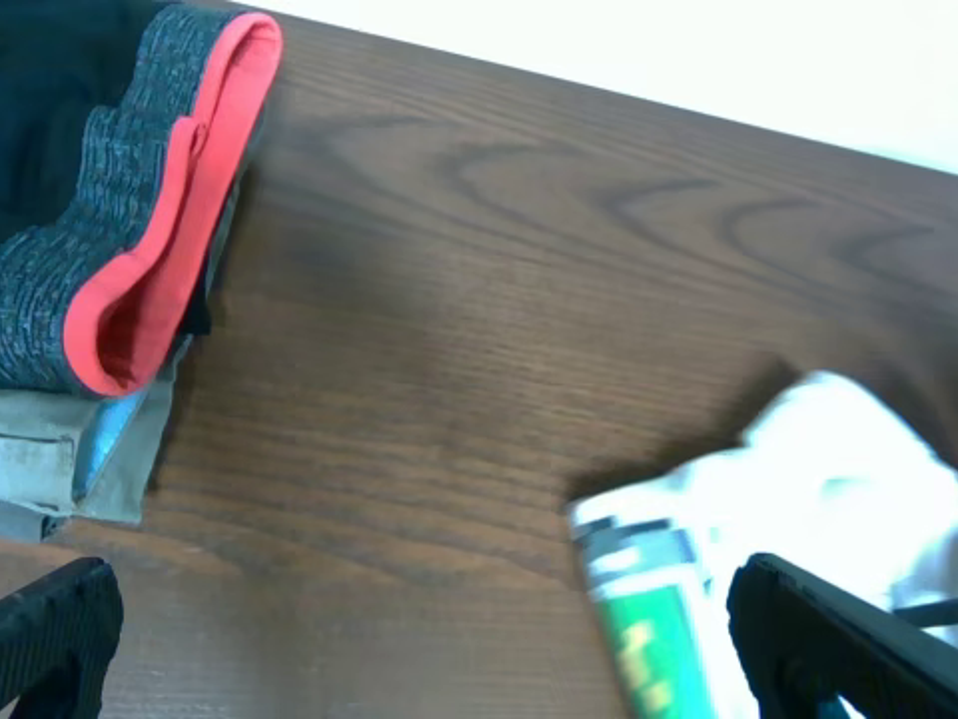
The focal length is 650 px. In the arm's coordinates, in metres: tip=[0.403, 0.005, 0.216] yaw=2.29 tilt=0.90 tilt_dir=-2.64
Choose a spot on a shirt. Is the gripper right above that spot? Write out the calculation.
Shirt: at (841, 460)
Spot straight below the gripper: (292, 626)
Offset right in the image: about 0.297 m
Offset up in the image: about 0.090 m
Image right, in the arm's axes = (cos(yaw), sin(yaw)) = (cos(2.29), sin(2.29)) = (-0.659, 0.752)
Image up, in the arm's axes = (-sin(yaw), cos(yaw)) = (-0.752, -0.659)
Move = offset right * image right + offset up * image up = 0.297 * (-0.659, 0.752) + 0.090 * (-0.752, -0.659) = (-0.263, 0.164) m
Target = tip + move = (0.403, 0.005) + (-0.263, 0.164) = (0.140, 0.169) m
Distance to move = sqrt((-0.263)^2 + 0.164^2) = 0.310 m
Lined up (within 0.02 m)? 0.310 >= 0.02, so no
